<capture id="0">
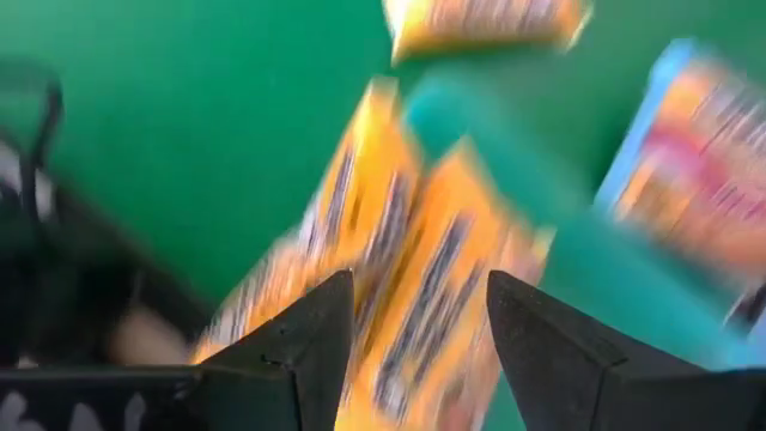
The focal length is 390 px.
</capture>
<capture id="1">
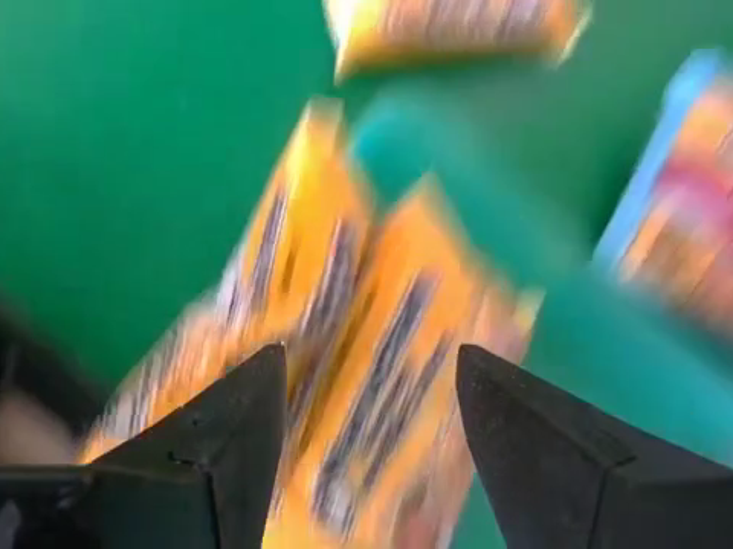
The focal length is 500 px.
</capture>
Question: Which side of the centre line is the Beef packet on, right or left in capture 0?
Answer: Right

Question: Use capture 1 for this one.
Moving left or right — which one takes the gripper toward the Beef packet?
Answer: Right

